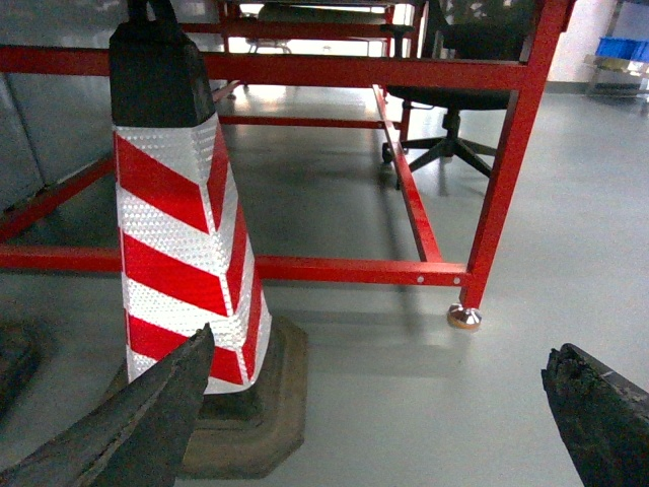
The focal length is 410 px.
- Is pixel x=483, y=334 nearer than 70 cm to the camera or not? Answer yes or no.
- No
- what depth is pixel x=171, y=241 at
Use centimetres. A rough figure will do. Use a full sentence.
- The camera is separated from pixel x=171, y=241 by 54 cm.
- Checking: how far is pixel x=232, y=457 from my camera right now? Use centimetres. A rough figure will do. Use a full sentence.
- Looking through the camera, pixel x=232, y=457 is about 64 cm away.
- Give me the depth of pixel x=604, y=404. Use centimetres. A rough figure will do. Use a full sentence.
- The distance between the lens and pixel x=604, y=404 is 8 cm.
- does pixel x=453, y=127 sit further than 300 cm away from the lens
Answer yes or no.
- No
